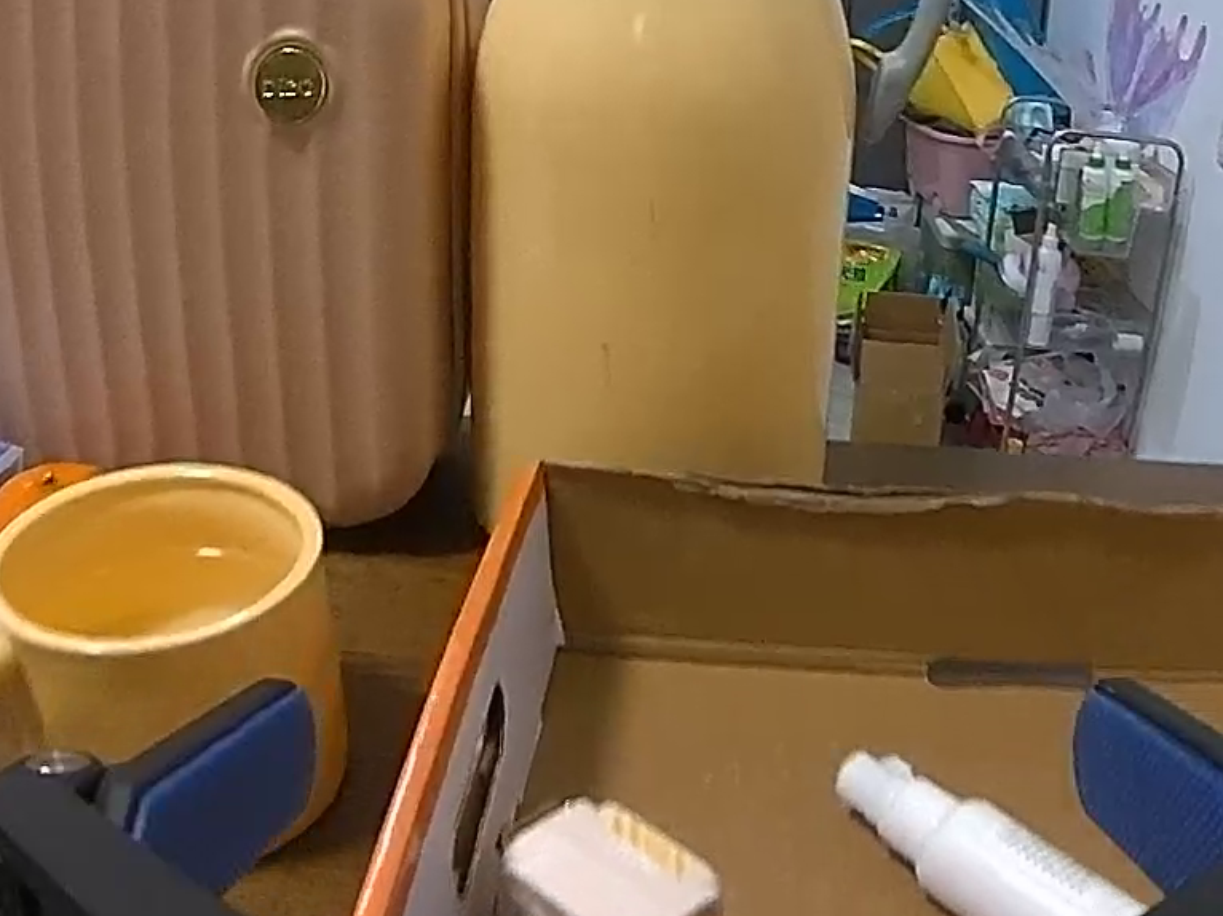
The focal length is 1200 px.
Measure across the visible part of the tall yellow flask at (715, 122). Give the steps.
True size ≈ 13.3 cm
Opposite edges: (476, 91), (853, 140)
Size in pixels = √((853 - 476)² + (140 - 91)²) = 380 px
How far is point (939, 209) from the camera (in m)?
2.644
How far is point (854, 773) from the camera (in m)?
0.316
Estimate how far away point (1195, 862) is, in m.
0.108
